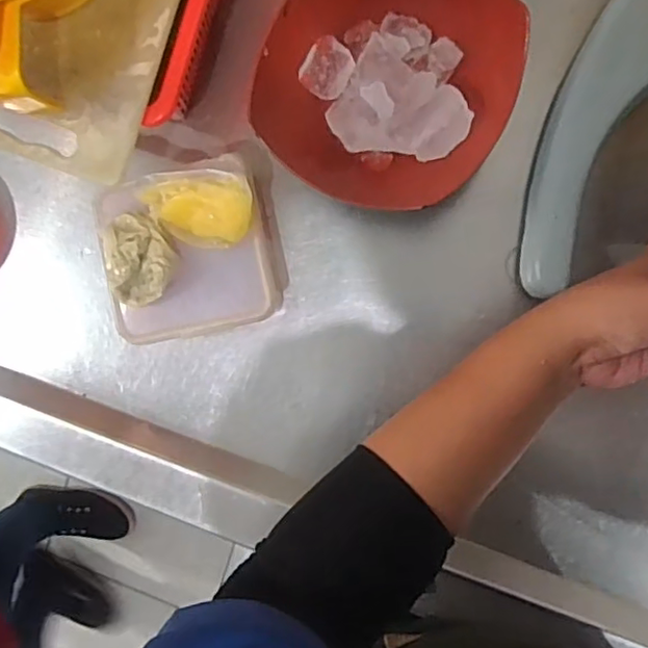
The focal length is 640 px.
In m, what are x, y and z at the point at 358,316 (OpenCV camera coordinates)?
(0.025, -0.006, 0.491)

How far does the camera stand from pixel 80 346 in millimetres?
530

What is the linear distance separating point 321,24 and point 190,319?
0.774 feet

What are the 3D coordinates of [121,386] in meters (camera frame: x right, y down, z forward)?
(-0.168, 0.051, 0.520)

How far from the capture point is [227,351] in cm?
50.4

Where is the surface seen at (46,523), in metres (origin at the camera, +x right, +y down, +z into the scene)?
(-0.655, 0.468, 1.476)

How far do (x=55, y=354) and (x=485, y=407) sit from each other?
0.369 m

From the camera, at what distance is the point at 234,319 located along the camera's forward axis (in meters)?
0.452

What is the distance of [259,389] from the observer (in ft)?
1.646

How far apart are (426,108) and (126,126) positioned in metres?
0.206

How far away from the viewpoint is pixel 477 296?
1.588 feet

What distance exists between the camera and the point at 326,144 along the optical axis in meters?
0.479

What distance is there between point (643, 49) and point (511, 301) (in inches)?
7.38

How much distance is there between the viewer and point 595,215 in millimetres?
468

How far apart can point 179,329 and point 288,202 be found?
0.131 m

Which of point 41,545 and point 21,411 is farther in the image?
point 41,545

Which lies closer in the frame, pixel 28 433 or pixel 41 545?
pixel 28 433

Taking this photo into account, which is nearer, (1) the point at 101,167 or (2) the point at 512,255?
(1) the point at 101,167

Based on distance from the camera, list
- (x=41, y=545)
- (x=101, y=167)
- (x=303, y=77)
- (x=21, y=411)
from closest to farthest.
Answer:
(x=101, y=167), (x=303, y=77), (x=21, y=411), (x=41, y=545)

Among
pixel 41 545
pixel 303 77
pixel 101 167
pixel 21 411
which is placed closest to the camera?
pixel 101 167

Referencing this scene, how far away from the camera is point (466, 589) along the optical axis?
46.6 cm

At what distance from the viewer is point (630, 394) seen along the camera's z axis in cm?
47.4

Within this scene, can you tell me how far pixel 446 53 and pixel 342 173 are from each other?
0.361 feet
